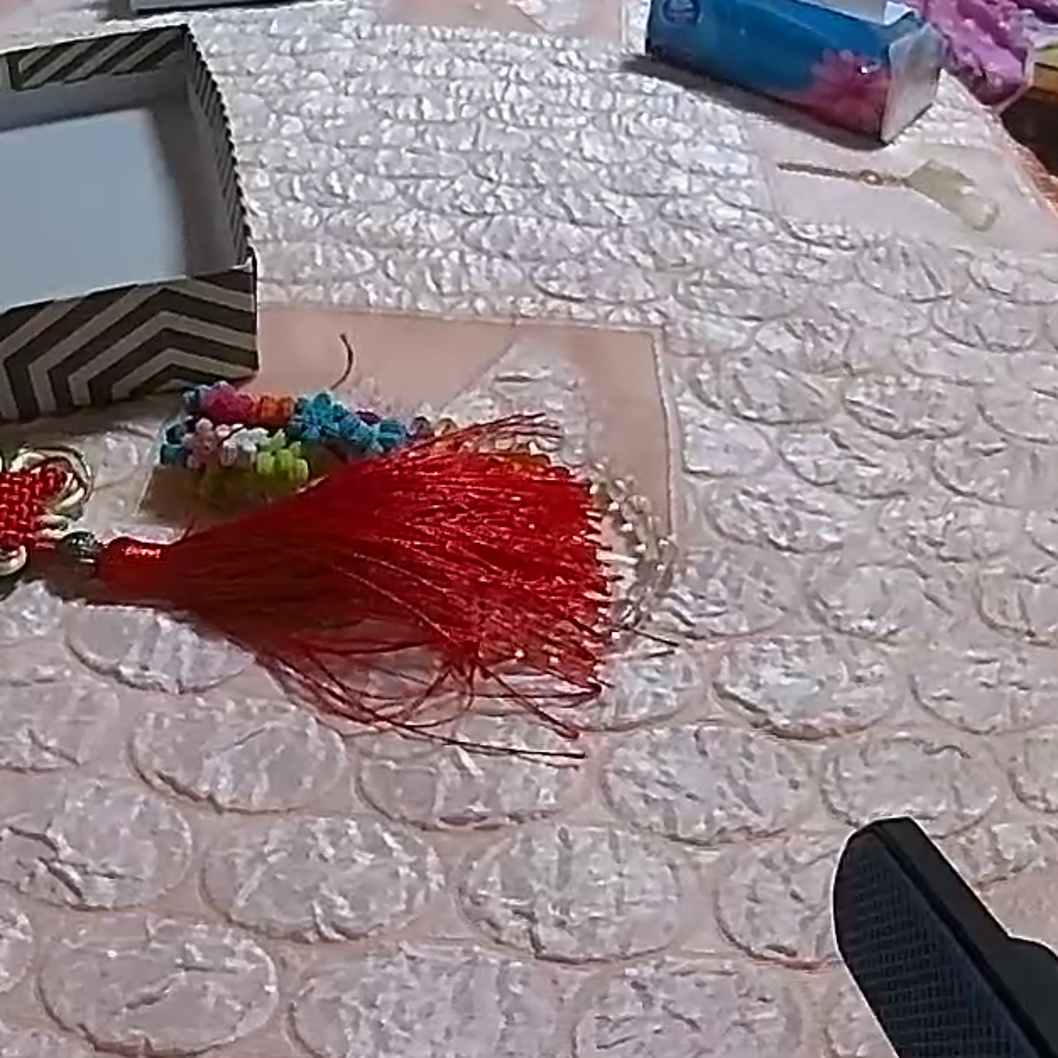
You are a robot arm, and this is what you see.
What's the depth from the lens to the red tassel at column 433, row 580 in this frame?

Approximately 23 cm.

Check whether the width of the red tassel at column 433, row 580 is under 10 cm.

yes

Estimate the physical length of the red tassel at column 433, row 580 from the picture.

Probably 12 cm.

